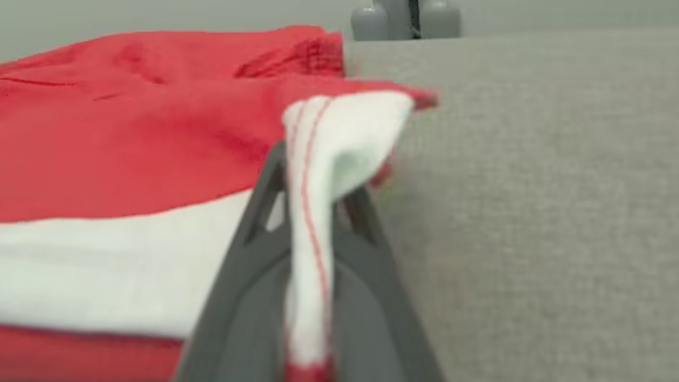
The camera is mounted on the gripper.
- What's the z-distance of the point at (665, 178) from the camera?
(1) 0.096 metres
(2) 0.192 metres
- 2
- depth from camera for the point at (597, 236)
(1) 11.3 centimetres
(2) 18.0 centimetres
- 2
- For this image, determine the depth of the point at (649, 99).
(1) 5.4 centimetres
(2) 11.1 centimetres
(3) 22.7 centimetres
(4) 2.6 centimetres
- 3
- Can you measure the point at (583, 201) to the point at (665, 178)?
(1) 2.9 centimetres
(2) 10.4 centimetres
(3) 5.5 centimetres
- 1
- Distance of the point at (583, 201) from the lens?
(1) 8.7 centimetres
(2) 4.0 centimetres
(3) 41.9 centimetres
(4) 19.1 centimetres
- 4
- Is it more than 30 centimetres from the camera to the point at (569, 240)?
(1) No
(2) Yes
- 1
